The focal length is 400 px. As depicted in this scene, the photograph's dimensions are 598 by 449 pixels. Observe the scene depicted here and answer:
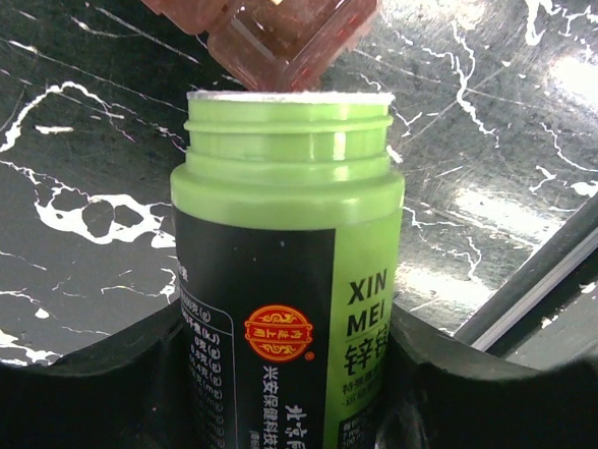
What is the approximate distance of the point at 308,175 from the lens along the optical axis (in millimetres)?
71

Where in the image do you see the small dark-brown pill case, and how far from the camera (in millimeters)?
(293, 37), 115 millimeters

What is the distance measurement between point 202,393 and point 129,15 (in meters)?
0.101

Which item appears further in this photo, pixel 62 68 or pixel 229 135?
pixel 62 68

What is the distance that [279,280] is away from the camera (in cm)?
7.4

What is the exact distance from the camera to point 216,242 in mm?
75

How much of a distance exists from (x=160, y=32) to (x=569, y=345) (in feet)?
0.842

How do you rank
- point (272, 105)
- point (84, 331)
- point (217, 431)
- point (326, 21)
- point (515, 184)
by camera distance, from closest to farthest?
1. point (272, 105)
2. point (217, 431)
3. point (326, 21)
4. point (515, 184)
5. point (84, 331)

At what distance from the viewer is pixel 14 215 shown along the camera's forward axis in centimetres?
14.1

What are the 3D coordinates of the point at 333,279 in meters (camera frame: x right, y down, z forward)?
(0.006, 0.010, 0.075)

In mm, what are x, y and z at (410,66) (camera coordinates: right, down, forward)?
(35, -50, 126)

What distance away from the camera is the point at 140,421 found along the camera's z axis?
6.7cm

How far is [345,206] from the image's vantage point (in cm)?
7.2

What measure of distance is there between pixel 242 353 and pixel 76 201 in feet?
0.320

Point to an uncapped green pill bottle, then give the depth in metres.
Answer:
[290, 249], 0.072 metres

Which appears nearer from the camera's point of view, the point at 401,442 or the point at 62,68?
the point at 401,442

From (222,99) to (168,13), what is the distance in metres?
0.035

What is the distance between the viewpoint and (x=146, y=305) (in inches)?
6.87

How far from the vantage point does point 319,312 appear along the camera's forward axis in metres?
0.077
